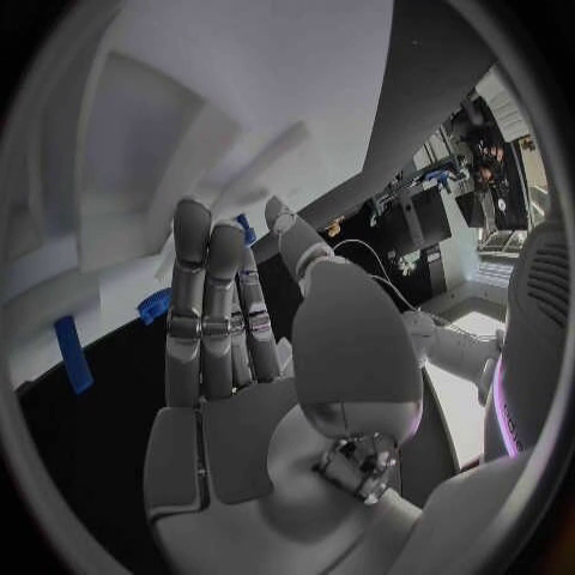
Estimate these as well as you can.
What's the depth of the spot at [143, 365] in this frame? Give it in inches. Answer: 17.5 in.
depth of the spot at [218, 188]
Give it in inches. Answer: 3.2 in.
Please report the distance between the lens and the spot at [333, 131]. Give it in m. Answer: About 0.079 m from the camera.
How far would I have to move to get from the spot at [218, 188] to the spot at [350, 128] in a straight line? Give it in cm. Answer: Roughly 9.0 cm in a straight line.
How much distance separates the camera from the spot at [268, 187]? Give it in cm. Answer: 11.3 cm or so.
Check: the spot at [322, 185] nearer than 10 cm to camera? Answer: no
